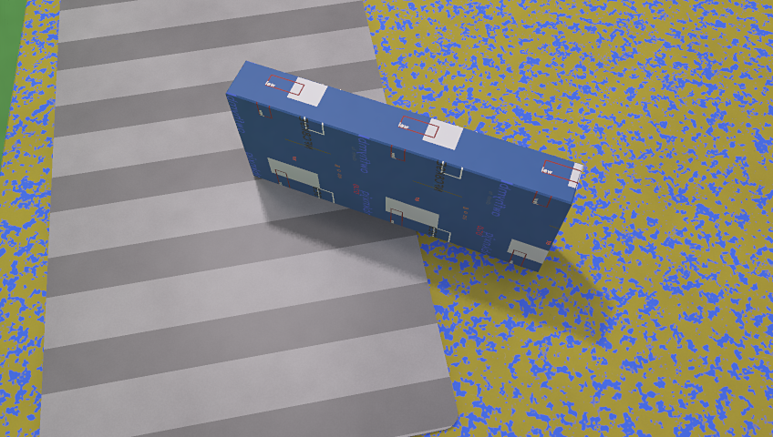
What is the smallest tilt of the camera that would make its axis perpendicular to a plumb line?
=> 63°
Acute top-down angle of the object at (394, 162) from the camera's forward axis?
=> 69°
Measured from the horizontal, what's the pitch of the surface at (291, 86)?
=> 0°
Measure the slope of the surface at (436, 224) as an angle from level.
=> 90°
